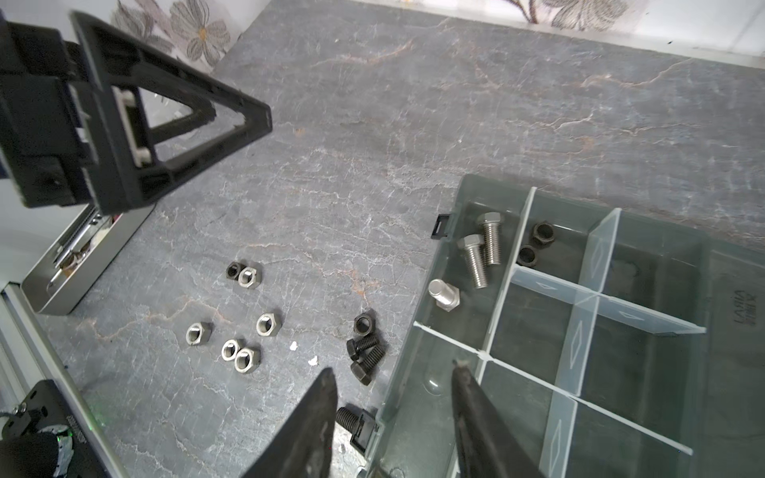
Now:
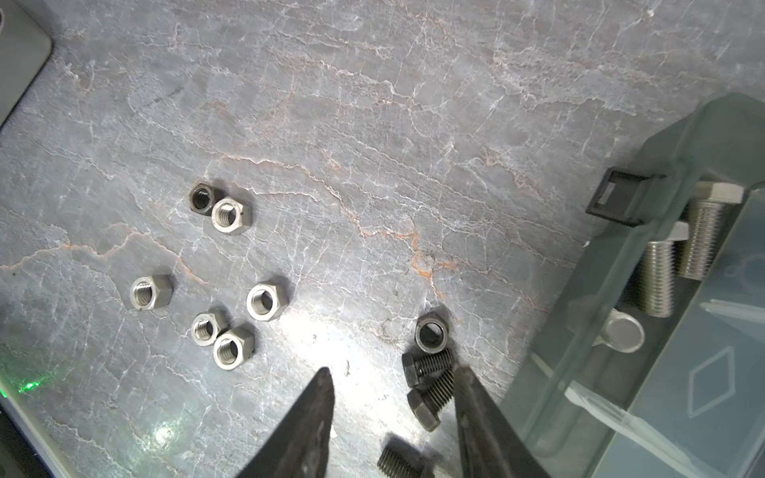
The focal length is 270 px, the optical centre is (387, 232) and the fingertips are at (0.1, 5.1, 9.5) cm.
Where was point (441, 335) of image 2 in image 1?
[369, 325]
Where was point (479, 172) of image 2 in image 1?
[385, 230]
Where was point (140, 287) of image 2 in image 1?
[192, 330]
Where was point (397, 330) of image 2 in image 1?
[346, 329]
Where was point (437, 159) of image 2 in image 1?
[363, 227]
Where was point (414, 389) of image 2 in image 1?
[355, 362]
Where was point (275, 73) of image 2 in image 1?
[276, 198]
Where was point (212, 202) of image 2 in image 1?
[239, 271]
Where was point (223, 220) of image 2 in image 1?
[244, 280]
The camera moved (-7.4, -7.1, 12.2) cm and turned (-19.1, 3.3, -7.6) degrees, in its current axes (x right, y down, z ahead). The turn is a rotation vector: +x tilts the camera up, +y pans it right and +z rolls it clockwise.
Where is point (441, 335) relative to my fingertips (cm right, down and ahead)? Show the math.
In image 1: (369, 325)
Lens distortion: small
Without the rotation = (369, 325) rotated by (19.1, -3.3, 7.6) degrees = (349, 228)
Shift in y = 228 - 335 = -107 px
Pixels from centre = 228 - 232 = -4 px
Depth = (focal length * move down - pixels from centre * move ahead) / shift = (270 * (-7.1) - (-4) * 12.2) / (-107) = (-1917 - (-48.8)) / (-107) = -1868.2 / (-107) = 17.5 cm
Right of the camera: about 3.5 cm
Down from the camera: about 6.2 cm
From the fingertips = (right, down, depth) - fingertips = (3.5, 6.2, 17.5) - (0.1, 5.1, 9.5) = (3.4, 1.1, 8.0) cm
If I closed now, would that point be between the fingertips? no
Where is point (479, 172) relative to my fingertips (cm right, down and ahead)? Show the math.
In image 1: (385, 230)
Lens distortion: small
Without the rotation = (385, 230) rotated by (19.1, -3.3, 7.6) degrees = (375, 135)
Shift in x = 375 - 479 = -104 px
Pixels from centre = 375 - 387 = -12 px
Depth = (focal length * move right - pixels from centre * move ahead) / shift = (270 * (-7.4) - (-12) * 12.2) / (-104) = (-1998 - (-146.4)) / (-104) = -1851.6 / (-104) = 17.8 cm
Right of the camera: about 6.0 cm
Down from the camera: about -3.7 cm
From the fingertips = (right, down, depth) - fingertips = (6.0, -3.7, 17.8) - (0.1, 5.1, 9.5) = (5.9, -8.8, 8.3) cm
If I closed now, would that point be between the fingertips? no
